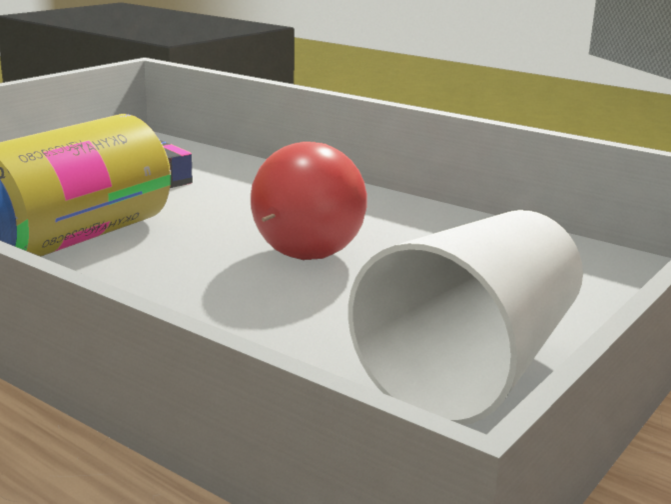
(1) Report the depth value at the surface at (x=283, y=431). (in millimeters) Number only.
Solution: 345
(2) How far apart are the cup at pixel (x=453, y=321) and the jar at pixel (x=57, y=184) in real space, point to point? (in millimeters) Number only.
Solution: 270
(3) Is the jar at pixel (x=57, y=184) nearer to the camera than the cup at pixel (x=453, y=321), or the other way round?
Solution: cup
(4) From the camera's point of view, is the surface at (x=95, y=208) more than 300 mm away? (Y/N)
Solution: Y
